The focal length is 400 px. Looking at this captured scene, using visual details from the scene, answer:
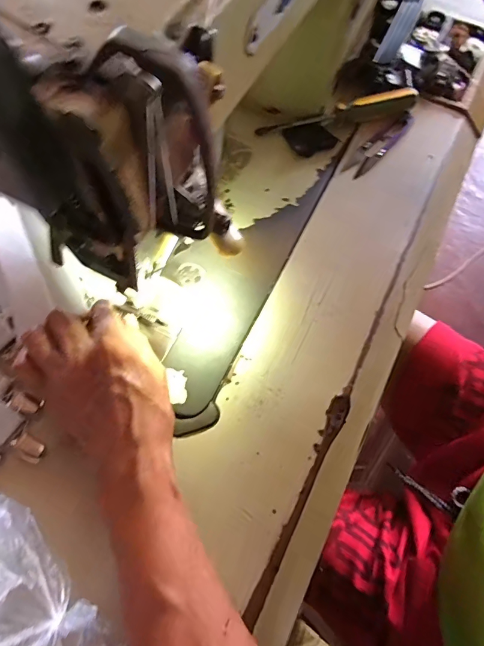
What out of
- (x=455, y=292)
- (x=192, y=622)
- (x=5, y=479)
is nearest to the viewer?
(x=192, y=622)

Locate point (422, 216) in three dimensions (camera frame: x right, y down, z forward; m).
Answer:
(0.176, -0.104, 0.388)

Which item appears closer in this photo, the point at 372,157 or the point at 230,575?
the point at 230,575

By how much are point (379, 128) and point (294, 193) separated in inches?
4.73

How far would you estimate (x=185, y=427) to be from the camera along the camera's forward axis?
30.7 cm

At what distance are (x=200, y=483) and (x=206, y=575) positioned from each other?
0.202ft

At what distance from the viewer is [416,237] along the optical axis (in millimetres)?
381

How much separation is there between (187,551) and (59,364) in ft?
0.47

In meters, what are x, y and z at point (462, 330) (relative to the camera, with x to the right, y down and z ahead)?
(0.676, 0.023, 1.223)

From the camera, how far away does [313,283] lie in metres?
0.36

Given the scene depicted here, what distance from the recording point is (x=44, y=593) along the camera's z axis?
0.23 m

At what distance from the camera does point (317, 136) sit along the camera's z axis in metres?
0.42

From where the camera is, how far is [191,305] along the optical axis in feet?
1.15

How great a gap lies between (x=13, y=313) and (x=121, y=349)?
0.394 ft

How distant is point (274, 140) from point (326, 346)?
23.1 centimetres

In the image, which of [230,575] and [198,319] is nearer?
[230,575]

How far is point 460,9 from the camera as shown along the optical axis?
491 millimetres

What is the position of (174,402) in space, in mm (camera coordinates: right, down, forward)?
(-53, 63, 314)

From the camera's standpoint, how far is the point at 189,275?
35.8cm

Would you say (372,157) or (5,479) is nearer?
(5,479)

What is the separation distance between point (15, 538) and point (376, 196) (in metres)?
0.40

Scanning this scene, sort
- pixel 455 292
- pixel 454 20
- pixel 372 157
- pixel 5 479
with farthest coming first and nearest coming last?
pixel 455 292 > pixel 454 20 > pixel 372 157 > pixel 5 479

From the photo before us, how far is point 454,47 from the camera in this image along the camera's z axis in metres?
0.46
